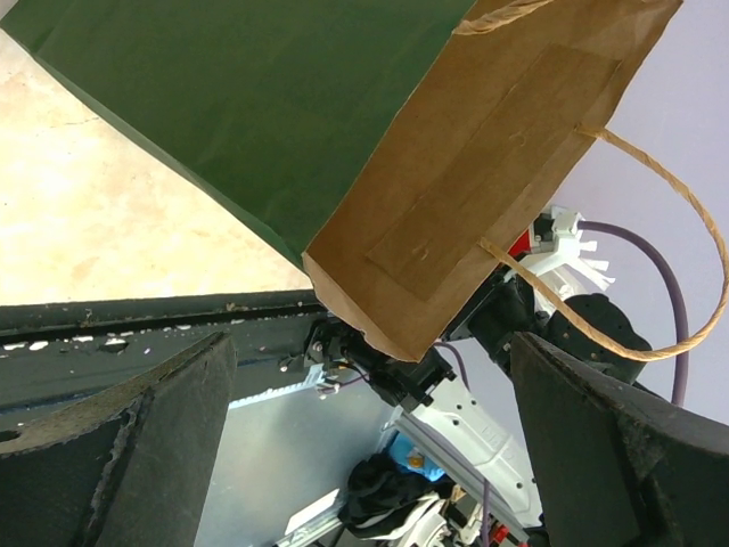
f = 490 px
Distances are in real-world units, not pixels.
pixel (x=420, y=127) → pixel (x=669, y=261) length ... 665 mm.
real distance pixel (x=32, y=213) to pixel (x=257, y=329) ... 271 mm.
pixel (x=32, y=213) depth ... 332 mm.
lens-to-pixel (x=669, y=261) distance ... 748 mm.
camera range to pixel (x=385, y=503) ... 979 mm.
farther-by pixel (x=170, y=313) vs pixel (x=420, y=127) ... 213 mm.
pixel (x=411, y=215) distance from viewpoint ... 241 mm.
